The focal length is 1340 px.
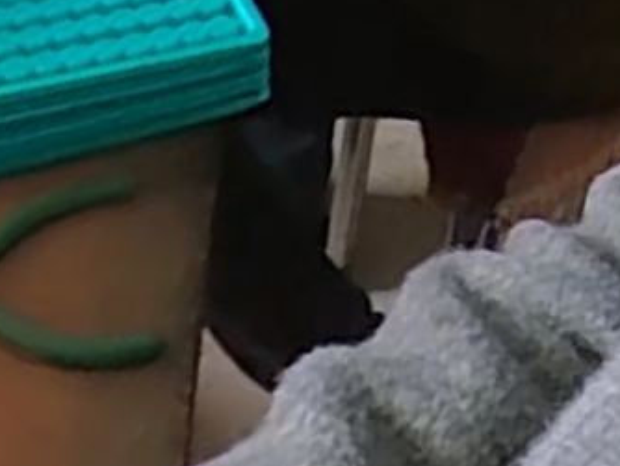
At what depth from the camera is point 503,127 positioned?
929mm

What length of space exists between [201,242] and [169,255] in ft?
0.058

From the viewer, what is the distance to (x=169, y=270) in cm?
49.1

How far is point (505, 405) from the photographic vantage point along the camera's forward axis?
0.309m

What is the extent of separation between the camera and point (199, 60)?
0.522 meters

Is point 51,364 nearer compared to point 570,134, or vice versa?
point 51,364

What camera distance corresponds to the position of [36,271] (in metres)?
0.490

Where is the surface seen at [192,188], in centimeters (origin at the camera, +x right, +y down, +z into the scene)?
(-4.6, -1.7, 52.9)

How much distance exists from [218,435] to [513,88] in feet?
1.485

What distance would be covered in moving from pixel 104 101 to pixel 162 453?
0.144 m

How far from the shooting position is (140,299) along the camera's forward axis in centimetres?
48.3

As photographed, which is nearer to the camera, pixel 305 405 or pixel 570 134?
pixel 305 405

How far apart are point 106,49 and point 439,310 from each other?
0.768 ft

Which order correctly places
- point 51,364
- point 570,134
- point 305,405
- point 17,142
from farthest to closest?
point 570,134 → point 17,142 → point 51,364 → point 305,405

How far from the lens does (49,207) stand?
0.509m

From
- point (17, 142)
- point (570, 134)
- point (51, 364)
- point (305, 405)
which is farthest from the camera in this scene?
point (570, 134)

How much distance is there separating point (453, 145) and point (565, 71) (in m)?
0.134

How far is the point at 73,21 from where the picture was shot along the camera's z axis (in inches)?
21.13

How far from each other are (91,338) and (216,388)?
694 mm

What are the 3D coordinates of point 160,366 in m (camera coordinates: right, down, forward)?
(-0.052, 0.046, 0.468)

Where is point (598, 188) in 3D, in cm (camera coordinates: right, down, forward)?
(8.5, -1.3, 39.0)

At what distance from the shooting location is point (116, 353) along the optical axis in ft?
1.525
